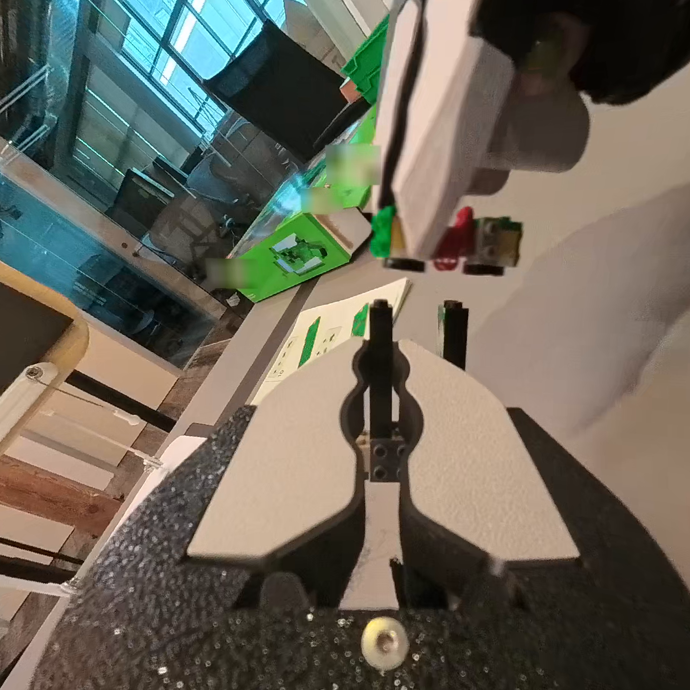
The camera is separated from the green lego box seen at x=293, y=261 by 20.5 inches.
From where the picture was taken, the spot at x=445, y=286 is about 11.8 inches away.
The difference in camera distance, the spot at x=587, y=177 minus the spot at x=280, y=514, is 7.4 inches.
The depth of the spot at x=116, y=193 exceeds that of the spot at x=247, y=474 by 191.5 inches.
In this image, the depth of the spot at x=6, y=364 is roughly 14.7 inches.
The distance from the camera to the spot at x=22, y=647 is 98.3 inches.
